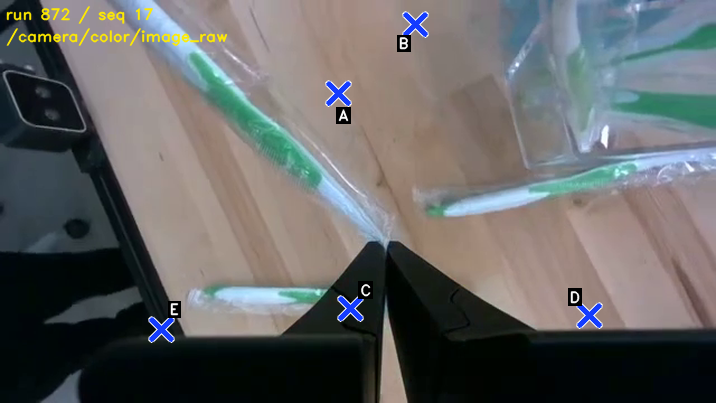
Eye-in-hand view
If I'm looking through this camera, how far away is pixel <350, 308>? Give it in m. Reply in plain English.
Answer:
Pixel <350, 308> is at a depth of 0.067 meters.
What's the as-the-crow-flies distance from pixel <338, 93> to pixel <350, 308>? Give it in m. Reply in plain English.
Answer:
The 3D distance between pixel <338, 93> and pixel <350, 308> comes to 0.200 meters.
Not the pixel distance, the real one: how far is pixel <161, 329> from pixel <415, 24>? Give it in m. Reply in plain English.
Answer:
The segment joining pixel <161, 329> and pixel <415, 24> has a length of 0.283 meters.
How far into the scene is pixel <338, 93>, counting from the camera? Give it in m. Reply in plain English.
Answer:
Measured from the camera, pixel <338, 93> is 0.246 meters away.
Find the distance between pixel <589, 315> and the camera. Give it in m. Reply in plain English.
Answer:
Pixel <589, 315> appears at a camera distance of 0.218 meters.
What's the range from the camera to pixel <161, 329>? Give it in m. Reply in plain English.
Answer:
From the viewpoint of this photo, pixel <161, 329> is 0.272 meters away.
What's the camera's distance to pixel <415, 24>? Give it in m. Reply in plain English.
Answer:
Relative to the camera, pixel <415, 24> sits at a depth of 0.235 meters.
